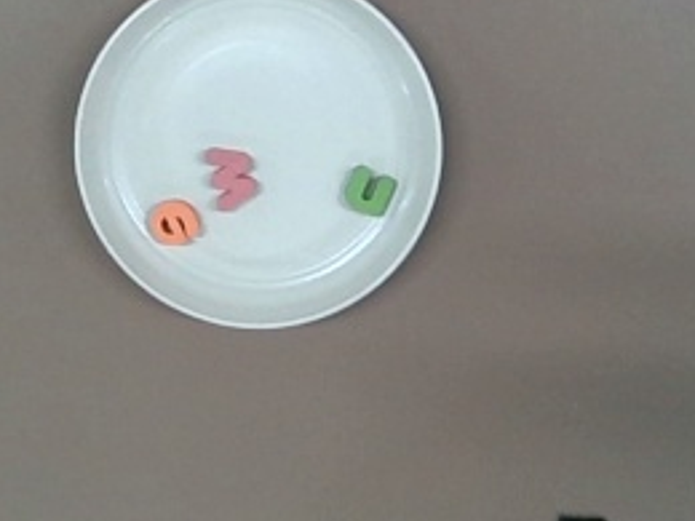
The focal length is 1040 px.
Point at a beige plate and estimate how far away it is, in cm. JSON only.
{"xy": [260, 28], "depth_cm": 56.5}
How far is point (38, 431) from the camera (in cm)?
61.3
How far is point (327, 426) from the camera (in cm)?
61.2
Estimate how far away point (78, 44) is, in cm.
57.5
